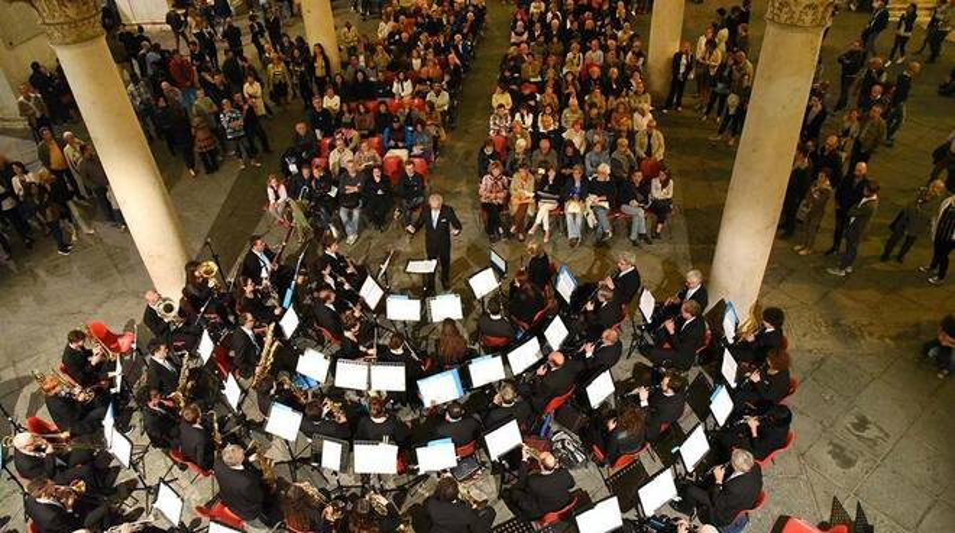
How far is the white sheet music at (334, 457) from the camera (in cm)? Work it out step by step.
Opposite edges: (333, 439), (333, 471)
Physical size ≈ 31.3 cm
Apparent size = 471 − 439 = 32 px
Focal length ≈ 690 px
Depth = focal length × physical size / apparent size = 690 × 31.3 / 32 = 674.9 cm
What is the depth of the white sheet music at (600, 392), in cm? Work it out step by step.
Opposite edges: (609, 371), (591, 408)
Physical size ≈ 43.1 cm
Apparent size = √((609 − 591)² + (408 − 371)²) = 41 px
Depth = focal length × physical size / apparent size = 690 × 43.1 / 41 = 725.3 cm
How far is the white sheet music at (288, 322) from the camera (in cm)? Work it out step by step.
Opposite edges: (292, 305), (285, 338)
Physical size ≈ 39.8 cm
Apparent size = √((292 − 285)² + (338 − 305)²) = 34 px
Depth = focal length × physical size / apparent size = 690 × 39.8 / 34 = 807.7 cm
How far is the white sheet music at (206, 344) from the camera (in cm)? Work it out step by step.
Opposite edges: (209, 334), (202, 362)
Physical size ≈ 33.2 cm
Apparent size = √((209 − 202)² + (362 − 334)²) = 29 px
Depth = focal length × physical size / apparent size = 690 × 33.2 / 29 = 789.9 cm
